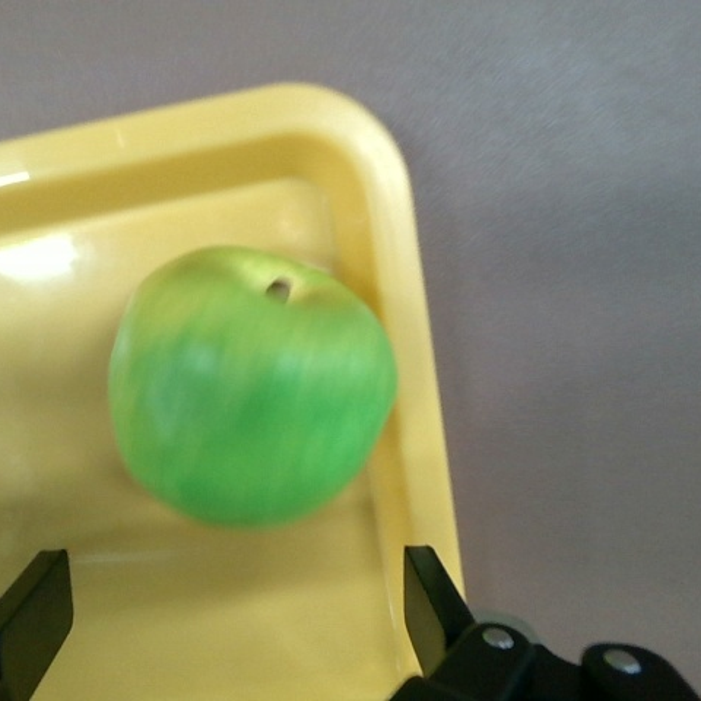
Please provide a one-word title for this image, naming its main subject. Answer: Apple
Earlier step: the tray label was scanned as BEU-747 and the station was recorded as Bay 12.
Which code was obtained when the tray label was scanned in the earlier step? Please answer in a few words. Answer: The code BEU-747.
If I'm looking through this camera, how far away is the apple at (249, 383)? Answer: I'd estimate 13.6 cm.
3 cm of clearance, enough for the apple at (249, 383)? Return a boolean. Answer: False
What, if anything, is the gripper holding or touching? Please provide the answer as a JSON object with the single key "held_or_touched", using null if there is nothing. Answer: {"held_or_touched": null}
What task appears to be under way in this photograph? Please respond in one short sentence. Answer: The gripper appears to be picking up or placing a green apple in a yellow tray.
